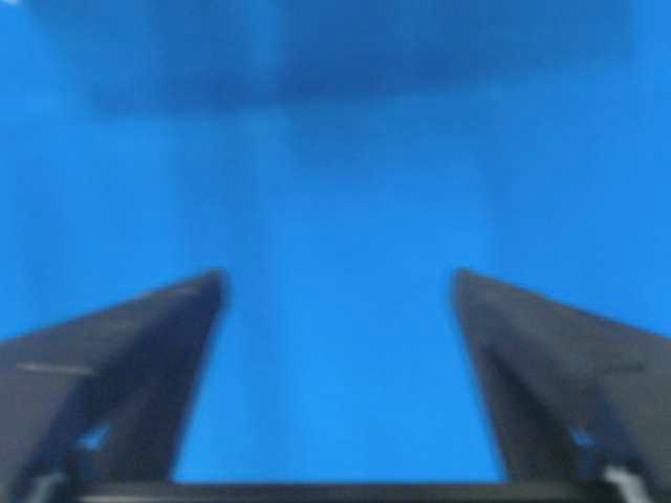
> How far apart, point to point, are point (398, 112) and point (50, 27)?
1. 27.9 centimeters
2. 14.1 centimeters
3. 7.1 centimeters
2. 14.1 centimeters
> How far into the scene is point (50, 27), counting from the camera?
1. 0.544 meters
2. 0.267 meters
2. 0.267 meters
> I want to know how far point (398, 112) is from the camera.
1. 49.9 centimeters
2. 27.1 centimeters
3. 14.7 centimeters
2. 27.1 centimeters
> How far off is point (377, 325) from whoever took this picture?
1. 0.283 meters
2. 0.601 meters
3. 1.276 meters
1. 0.283 meters
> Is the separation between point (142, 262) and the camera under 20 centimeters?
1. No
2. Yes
1. No
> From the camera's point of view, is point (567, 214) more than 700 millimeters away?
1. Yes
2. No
2. No
